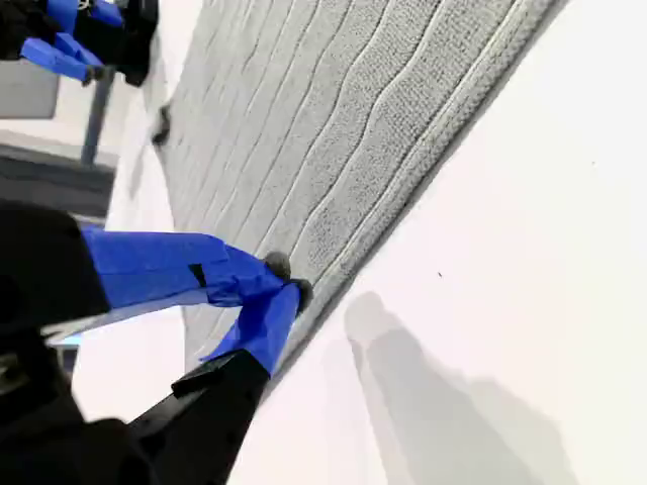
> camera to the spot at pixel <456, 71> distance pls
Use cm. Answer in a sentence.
Seen from the camera, the spot at pixel <456, 71> lies at a depth of 12.5 cm.
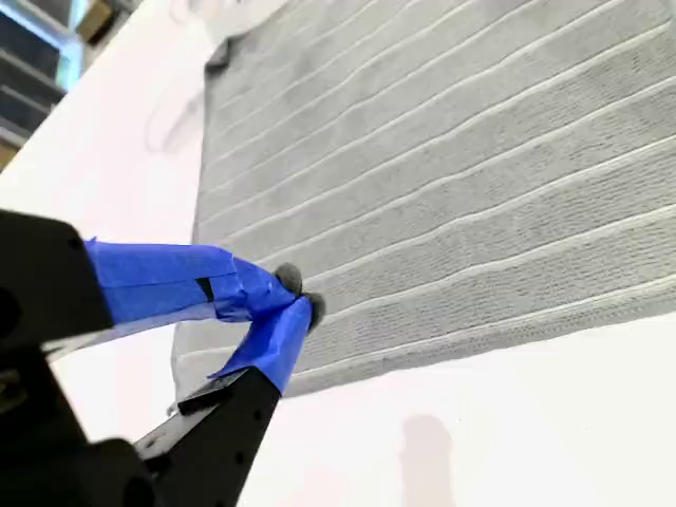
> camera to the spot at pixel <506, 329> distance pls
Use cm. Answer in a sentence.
Seen from the camera, the spot at pixel <506, 329> lies at a depth of 18.5 cm.
